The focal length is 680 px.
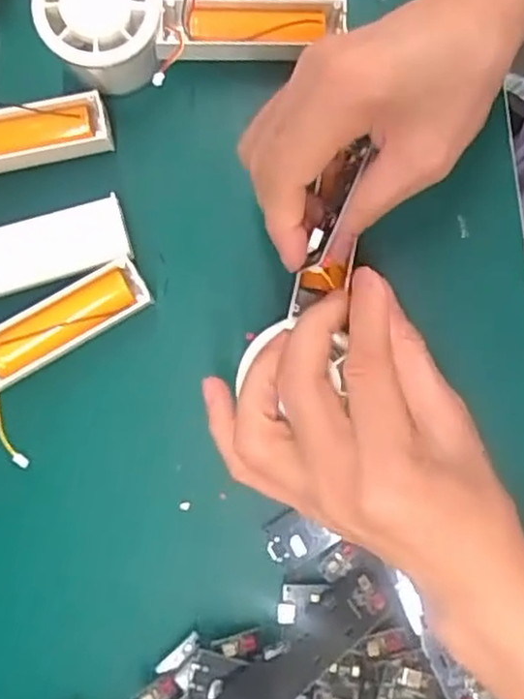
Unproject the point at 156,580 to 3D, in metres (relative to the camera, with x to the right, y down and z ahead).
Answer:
(-0.051, 0.108, 0.372)

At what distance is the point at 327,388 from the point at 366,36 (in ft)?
0.469

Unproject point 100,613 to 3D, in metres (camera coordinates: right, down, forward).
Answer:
(-0.077, 0.123, 0.373)

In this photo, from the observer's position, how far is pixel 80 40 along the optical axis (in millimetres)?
306

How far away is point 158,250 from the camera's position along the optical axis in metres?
0.365

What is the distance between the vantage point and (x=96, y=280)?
33.9 cm

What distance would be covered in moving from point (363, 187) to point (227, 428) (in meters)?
0.120

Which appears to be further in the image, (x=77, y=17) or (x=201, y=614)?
(x=201, y=614)

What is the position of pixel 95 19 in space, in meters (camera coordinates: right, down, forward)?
(-0.078, -0.154, 0.300)

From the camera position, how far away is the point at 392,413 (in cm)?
26.1

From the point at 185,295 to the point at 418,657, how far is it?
7.92 inches

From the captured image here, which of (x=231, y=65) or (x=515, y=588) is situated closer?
(x=515, y=588)

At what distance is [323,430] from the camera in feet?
0.911

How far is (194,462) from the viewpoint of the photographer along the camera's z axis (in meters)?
0.367

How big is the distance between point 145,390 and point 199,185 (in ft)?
0.367

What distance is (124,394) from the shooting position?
0.363m

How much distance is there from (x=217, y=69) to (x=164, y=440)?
0.645ft

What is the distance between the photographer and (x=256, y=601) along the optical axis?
367 millimetres

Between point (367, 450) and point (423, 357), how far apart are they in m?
0.055

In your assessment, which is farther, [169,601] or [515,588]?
[169,601]

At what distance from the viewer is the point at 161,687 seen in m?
0.360
